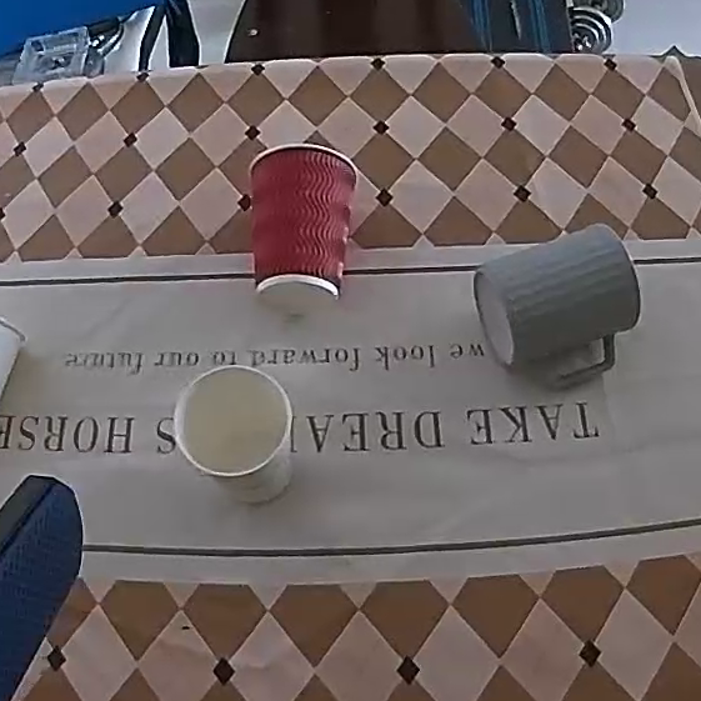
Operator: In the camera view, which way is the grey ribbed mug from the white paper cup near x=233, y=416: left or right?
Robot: right
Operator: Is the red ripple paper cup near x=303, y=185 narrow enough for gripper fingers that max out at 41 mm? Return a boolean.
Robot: false
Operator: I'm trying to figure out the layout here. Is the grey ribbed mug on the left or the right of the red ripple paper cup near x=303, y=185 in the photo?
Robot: right
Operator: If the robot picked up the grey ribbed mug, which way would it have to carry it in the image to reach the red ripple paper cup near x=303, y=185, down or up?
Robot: up
